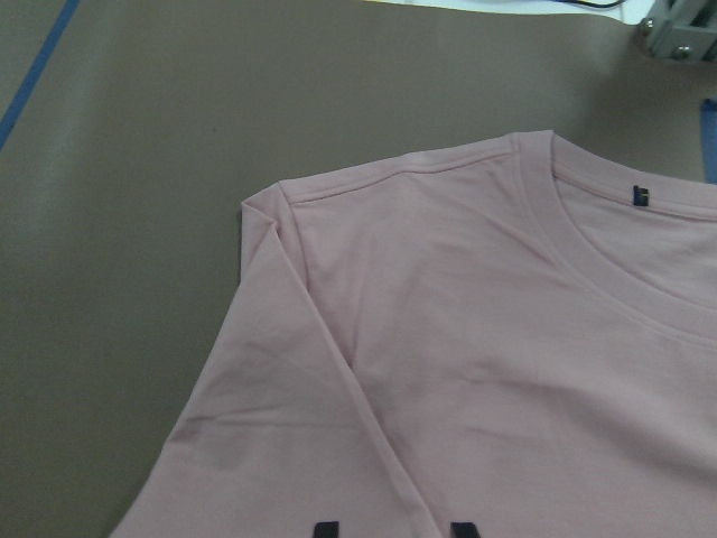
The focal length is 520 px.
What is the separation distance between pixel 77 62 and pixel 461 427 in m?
0.31

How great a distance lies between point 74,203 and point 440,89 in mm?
214

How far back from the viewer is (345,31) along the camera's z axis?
1.071 feet

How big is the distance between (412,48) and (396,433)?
228mm

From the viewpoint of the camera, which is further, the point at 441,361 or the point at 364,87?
the point at 364,87

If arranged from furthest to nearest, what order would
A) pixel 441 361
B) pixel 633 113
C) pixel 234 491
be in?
pixel 633 113 > pixel 441 361 > pixel 234 491

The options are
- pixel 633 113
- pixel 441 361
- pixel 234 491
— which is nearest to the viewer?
pixel 234 491

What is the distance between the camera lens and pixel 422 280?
0.831 ft

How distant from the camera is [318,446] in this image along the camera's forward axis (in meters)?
0.22

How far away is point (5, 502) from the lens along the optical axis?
21.7 centimetres

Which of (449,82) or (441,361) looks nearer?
(441,361)

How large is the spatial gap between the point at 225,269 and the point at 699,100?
28.4 cm

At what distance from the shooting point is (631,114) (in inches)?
11.65

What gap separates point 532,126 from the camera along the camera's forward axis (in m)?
0.29

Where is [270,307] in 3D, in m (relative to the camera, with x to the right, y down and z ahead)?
(-0.042, 0.017, 0.250)

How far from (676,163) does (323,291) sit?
0.20 meters

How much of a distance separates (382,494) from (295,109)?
0.21m

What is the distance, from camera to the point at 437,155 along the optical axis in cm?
28.6

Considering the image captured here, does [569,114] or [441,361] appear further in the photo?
[569,114]

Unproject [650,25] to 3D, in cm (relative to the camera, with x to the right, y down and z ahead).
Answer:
(17.4, -14.7, 30.9)

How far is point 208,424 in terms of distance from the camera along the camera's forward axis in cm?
22.9

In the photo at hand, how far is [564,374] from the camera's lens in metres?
0.24

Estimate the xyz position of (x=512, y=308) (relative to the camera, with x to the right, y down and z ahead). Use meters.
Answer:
(0.073, 0.018, 0.249)
